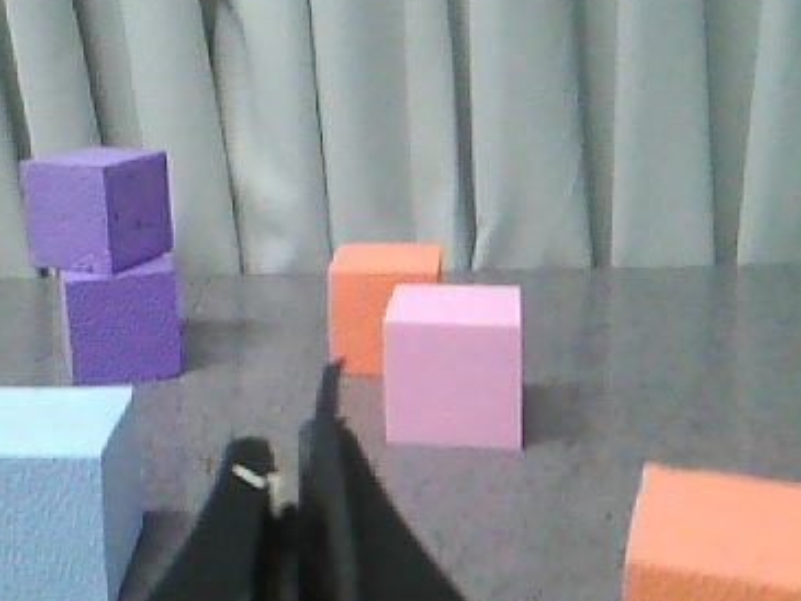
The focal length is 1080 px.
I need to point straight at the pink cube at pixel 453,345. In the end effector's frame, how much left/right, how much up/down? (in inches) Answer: Right 2.9 in, then down 5.9 in.
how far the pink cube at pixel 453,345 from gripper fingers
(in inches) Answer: 14.8 in.
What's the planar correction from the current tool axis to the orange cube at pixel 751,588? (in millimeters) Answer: Right 115 mm, then down 111 mm.
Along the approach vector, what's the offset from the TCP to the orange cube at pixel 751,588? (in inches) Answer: 5.0 in.
